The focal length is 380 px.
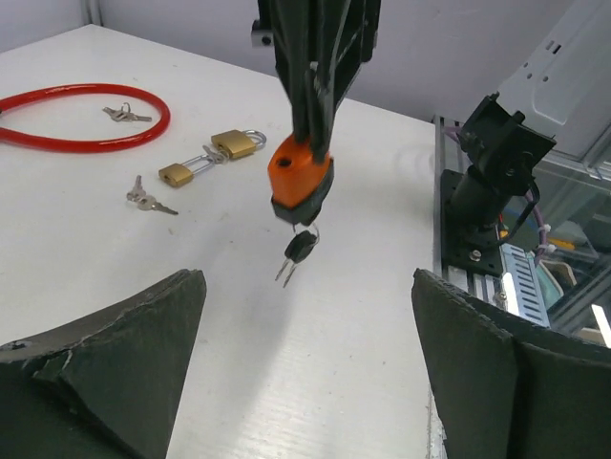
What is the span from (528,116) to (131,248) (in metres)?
0.41

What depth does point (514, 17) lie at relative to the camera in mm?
602

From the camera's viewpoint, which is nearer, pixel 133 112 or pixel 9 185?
pixel 9 185

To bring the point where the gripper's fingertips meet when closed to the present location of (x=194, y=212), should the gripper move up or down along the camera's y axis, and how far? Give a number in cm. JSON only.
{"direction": "up", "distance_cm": 4.0}

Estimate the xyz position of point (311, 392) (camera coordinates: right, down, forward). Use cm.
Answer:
(0.4, 12.3, 28.9)

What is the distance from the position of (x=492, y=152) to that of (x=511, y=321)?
353 mm

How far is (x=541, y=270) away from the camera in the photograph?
460 millimetres

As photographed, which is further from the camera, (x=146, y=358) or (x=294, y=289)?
(x=294, y=289)

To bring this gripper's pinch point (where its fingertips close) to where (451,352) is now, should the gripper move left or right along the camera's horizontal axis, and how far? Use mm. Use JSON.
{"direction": "right", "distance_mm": 42}

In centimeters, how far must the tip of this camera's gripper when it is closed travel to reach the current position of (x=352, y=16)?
15.4

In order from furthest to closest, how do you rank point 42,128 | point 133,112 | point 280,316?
point 133,112, point 42,128, point 280,316

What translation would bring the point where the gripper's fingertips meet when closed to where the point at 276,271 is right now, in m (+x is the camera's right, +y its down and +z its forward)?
(-0.029, 0.019, 0.220)

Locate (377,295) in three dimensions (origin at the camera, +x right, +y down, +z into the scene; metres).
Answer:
(0.071, 0.062, 0.371)

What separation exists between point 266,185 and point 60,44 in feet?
1.63

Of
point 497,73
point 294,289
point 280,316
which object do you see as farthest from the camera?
point 497,73

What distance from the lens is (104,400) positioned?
0.08m

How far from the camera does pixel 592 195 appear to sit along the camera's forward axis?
67.6cm

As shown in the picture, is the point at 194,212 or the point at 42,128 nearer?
the point at 194,212

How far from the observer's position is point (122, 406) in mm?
88

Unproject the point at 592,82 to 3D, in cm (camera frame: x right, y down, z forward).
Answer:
(26.7, -14.0, 34.5)

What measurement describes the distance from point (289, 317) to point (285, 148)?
0.597 ft

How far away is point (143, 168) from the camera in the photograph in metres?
0.44

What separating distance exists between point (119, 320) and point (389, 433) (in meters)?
0.25

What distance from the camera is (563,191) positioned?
68.9 centimetres

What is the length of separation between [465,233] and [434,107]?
0.37 meters

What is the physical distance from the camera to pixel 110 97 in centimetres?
54.8

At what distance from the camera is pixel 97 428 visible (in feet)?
0.26
